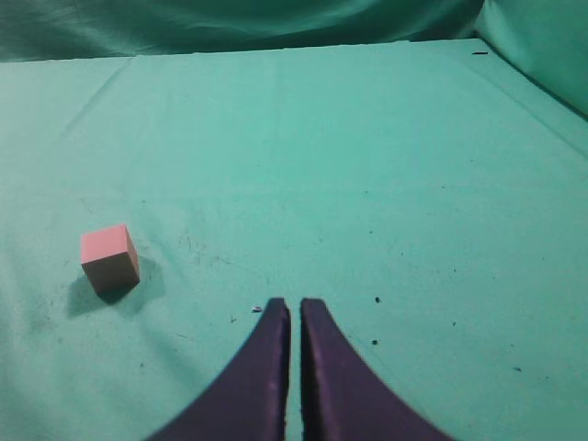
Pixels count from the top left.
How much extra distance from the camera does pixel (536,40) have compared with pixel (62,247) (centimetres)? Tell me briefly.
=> Roughly 17.9 centimeters farther from the camera.
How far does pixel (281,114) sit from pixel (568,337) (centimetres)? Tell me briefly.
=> About 34.1 centimeters.
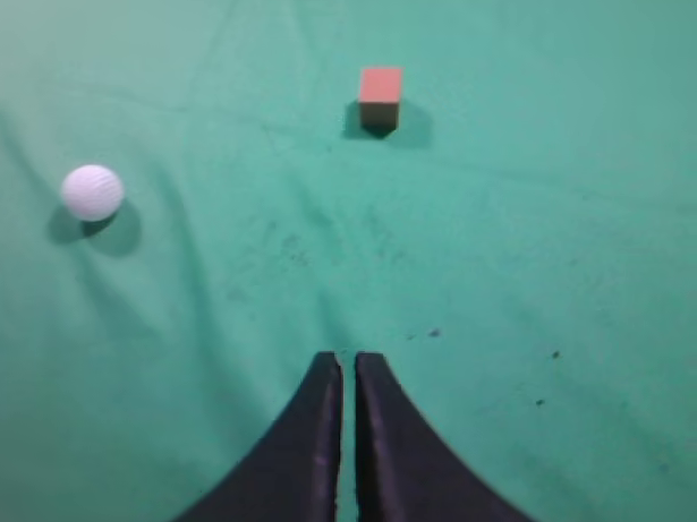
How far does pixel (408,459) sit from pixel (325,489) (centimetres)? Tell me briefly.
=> About 1.2 centimeters.
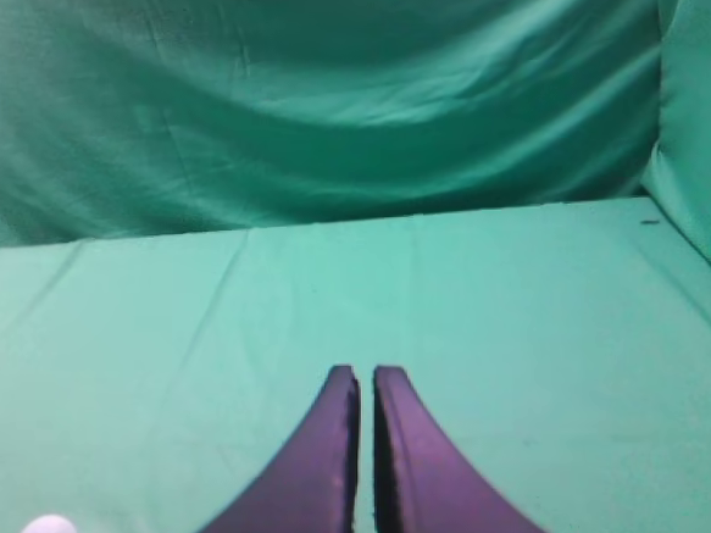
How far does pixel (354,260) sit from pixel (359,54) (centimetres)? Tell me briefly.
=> About 24.0 centimeters.
